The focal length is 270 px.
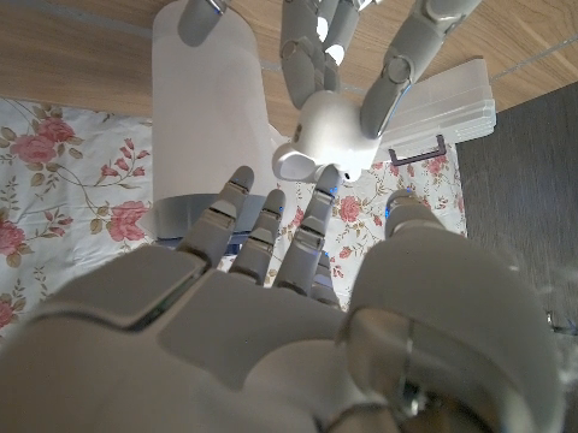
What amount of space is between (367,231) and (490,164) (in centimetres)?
144.3

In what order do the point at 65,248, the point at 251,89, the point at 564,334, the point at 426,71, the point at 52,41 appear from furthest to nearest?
the point at 564,334 → the point at 65,248 → the point at 426,71 → the point at 52,41 → the point at 251,89

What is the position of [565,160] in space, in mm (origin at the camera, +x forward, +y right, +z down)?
(1440, 1612, -302)

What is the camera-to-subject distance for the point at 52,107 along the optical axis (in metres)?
0.567

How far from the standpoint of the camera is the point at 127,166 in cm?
61.2

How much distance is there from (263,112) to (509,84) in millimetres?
592

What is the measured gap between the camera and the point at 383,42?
0.425 meters

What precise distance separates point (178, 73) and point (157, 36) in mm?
66

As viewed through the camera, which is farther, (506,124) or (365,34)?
(506,124)

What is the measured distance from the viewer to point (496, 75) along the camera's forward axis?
0.532 m

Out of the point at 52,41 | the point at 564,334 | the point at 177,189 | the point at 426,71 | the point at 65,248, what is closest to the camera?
the point at 177,189

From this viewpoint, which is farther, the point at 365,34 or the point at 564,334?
the point at 564,334

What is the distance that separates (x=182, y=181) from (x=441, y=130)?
0.492 metres

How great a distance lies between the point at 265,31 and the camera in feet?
1.287

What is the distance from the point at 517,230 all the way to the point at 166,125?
6.827 ft

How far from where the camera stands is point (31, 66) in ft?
1.445

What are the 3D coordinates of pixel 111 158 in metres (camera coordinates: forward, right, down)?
(0.602, -0.372, -0.113)

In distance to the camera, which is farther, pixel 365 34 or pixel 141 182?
pixel 141 182

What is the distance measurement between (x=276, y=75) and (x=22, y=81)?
0.406 metres

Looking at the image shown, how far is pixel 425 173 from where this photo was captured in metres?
1.030

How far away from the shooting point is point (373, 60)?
1.528 feet

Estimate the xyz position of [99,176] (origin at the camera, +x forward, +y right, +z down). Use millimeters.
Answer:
(591, -389, -76)

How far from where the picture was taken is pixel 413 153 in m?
0.616
